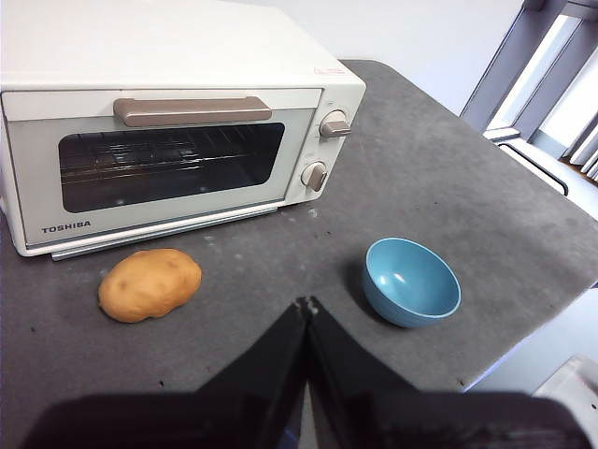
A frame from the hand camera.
Distance from the fingertips to the empty blue bowl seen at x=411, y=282: 45cm.
Lining up the fingers on the cream Toshiba oven means moving them 13cm to the left and 0cm up.
The axial distance from the jaws to the orange-brown potato is 24cm.
The arm's lateral step to align the jaws with the orange-brown potato is 14cm to the left.
Along the camera's viewing axis, the cream Toshiba oven is 40cm out.
